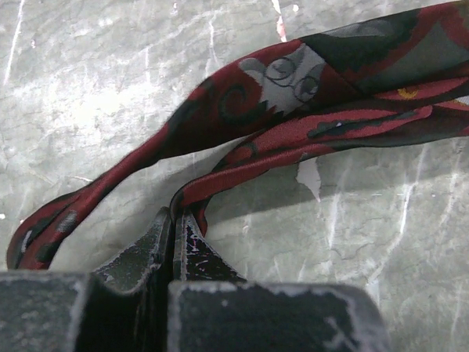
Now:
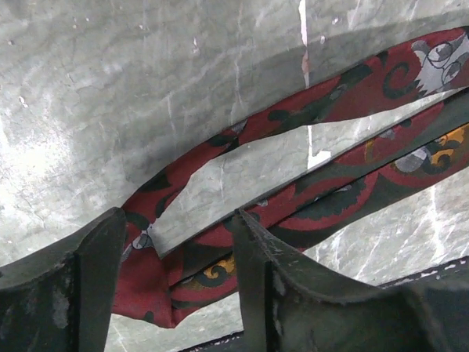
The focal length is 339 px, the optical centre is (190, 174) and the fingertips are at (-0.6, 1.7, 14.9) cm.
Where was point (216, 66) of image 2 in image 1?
[192, 25]
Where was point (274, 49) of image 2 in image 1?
[247, 14]
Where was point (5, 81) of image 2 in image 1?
[26, 27]
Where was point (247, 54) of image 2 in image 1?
[221, 17]
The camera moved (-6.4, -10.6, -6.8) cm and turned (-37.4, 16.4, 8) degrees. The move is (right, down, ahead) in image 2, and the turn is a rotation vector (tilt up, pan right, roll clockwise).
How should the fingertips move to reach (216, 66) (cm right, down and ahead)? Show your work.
Match in image 1: (192, 25)
Lens distortion: small
Corrected for the turn = (192, 25) rotated by (37.4, -16.4, -8) degrees = (-30, -469)
Disparity in y = -469 - 66 = -535 px
Pixels from centre = -469 - 174 = -643 px
Depth = (focal length * move down - pixels from centre * move ahead) / disparity = (339 * (-10.6) - (-643) * (-6.8)) / (-535) = (-3593.4 - 4372.4) / (-535) = -7965.8 / (-535) = 14.9 cm
Right of the camera = (x - centre x) * depth / focal length = (216 - 190) * 14.9 / 339 = 1.1 cm
Down from the camera = (y - centre y) * depth / focal length = (66 - 174) * 14.9 / 339 = -4.7 cm
Offset = (right, down, depth) - fingertips = (1.1, -4.7, 14.9) - (-0.6, 1.7, 14.9) = (1.7, -6.4, 0.0) cm
Would closing now pinch that exact spot? no
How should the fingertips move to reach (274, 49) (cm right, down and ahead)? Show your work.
Match in image 1: (247, 14)
Lens distortion: small
Corrected for the turn = (247, 14) rotated by (37.4, -16.4, -8) degrees = (80, -490)
Disparity in y = -490 - 49 = -539 px
Pixels from centre = -490 - 174 = -664 px
Depth = (focal length * move down - pixels from centre * move ahead) / disparity = (339 * (-10.6) - (-664) * (-6.8)) / (-539) = (-3593.4 - 4515.2) / (-539) = -8108.6 / (-539) = 15.0 cm
Right of the camera = (x - centre x) * depth / focal length = (274 - 190) * 15.0 / 339 = 3.7 cm
Down from the camera = (y - centre y) * depth / focal length = (49 - 174) * 15.0 / 339 = -5.5 cm
Offset = (right, down, depth) - fingertips = (3.7, -5.5, 15.0) - (-0.6, 1.7, 14.9) = (4.3, -7.2, 0.1) cm
Would closing now pinch that exact spot? no
